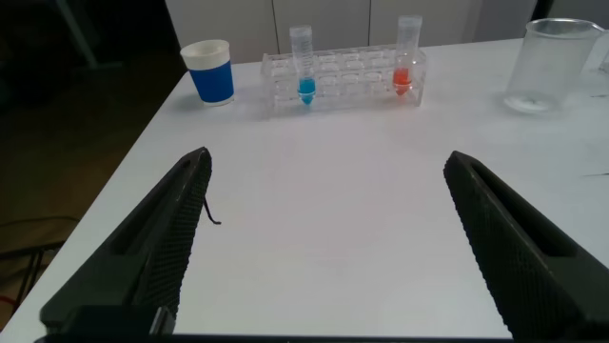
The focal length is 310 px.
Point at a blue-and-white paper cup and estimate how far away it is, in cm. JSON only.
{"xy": [206, 55], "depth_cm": 46.6}
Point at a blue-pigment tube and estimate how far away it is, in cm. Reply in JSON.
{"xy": [301, 32], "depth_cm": 43.6}
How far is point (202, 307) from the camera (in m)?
0.26
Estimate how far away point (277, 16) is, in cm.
127.2
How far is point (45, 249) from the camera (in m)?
1.05
